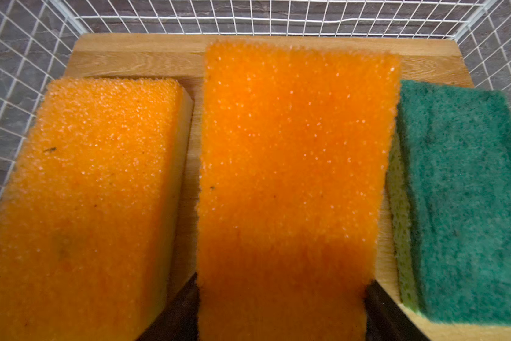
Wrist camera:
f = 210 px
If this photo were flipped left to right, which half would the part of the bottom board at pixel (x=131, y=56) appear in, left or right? Right.
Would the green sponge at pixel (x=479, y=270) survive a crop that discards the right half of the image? No.
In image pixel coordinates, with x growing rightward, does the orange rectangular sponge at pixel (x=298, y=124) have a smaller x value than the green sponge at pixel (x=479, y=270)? Yes.
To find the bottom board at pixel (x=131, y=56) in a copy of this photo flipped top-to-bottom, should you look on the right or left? Left.
